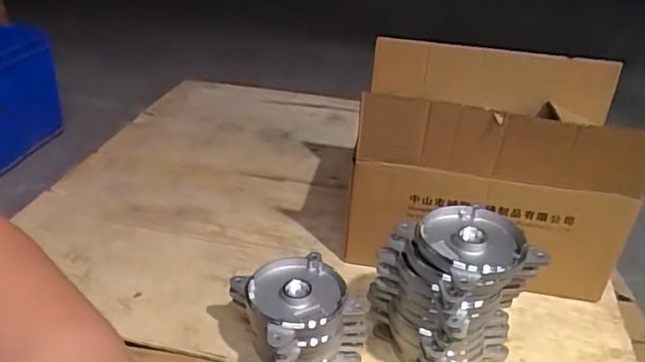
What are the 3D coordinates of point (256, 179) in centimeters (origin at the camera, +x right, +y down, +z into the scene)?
(-13.8, -0.3, 120.4)

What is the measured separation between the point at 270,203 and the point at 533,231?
0.493m

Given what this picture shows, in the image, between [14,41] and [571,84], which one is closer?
[571,84]

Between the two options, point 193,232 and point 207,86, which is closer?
point 193,232

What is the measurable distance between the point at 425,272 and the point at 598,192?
1.073 ft

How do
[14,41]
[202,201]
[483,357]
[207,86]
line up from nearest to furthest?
[483,357], [202,201], [14,41], [207,86]

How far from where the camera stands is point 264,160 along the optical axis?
1.275 metres

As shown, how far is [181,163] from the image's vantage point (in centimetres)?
124.2

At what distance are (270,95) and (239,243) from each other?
658 mm

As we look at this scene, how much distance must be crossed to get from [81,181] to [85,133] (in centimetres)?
42.4

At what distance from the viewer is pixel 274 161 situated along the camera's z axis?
1264mm

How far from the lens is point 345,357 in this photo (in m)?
0.798

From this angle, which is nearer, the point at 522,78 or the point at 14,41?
the point at 522,78

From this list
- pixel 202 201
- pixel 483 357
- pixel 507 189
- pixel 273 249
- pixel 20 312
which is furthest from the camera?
pixel 202 201

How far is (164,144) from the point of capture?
1.353 meters

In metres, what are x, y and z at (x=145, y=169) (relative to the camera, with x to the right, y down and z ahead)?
(-0.368, -0.025, 1.190)

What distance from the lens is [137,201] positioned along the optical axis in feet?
3.682

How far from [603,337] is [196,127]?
0.964m

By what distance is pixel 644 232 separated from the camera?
1241 millimetres

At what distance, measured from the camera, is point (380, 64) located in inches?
42.29

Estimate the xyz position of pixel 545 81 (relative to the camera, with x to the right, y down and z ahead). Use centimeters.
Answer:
(39.8, -17.7, 103.4)

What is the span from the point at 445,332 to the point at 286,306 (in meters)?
0.208

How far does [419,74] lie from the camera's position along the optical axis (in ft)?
3.596
